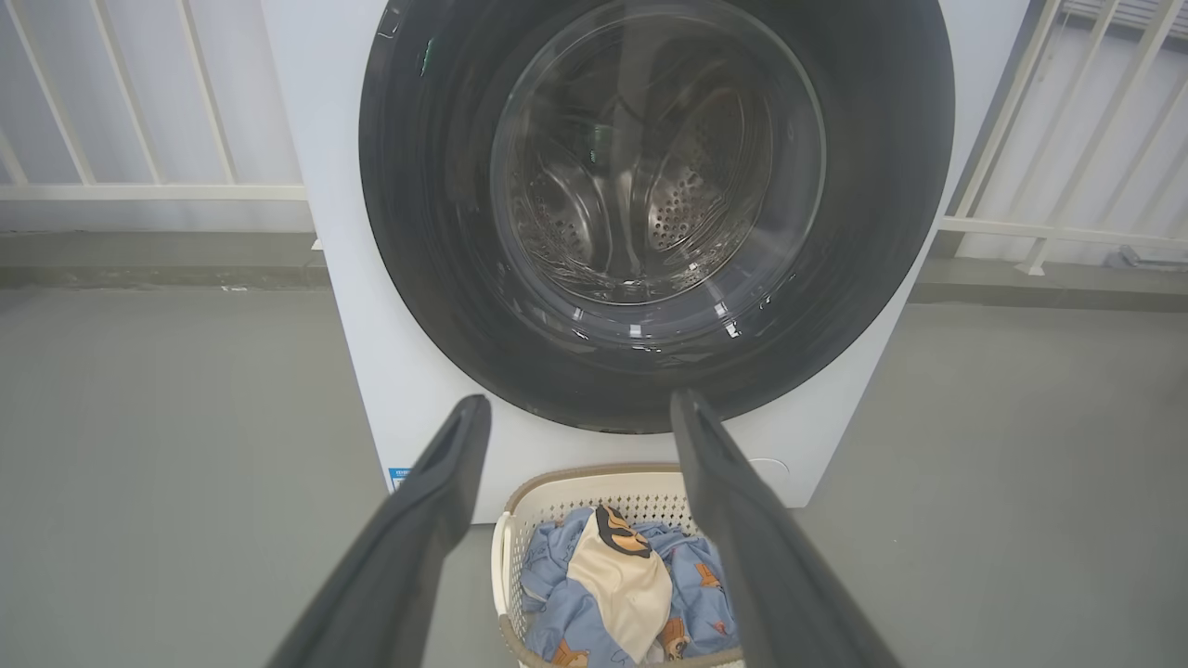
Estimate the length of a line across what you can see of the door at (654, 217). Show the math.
True size ~ 46.8 cm
Edge pixels: (368, 217), (933, 217)
Size in the image = 933 - 368 = 565 px
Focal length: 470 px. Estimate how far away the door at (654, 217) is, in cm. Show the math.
Distance = focal length * true size / size in the image = 470 * 46.8 / 565 = 38.9 cm
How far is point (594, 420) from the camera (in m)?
0.492
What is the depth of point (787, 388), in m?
0.478
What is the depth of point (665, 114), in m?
0.412
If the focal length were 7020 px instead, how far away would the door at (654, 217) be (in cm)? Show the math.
Distance = focal length * true size / size in the image = 7020 * 46.8 / 565 = 581.5 cm
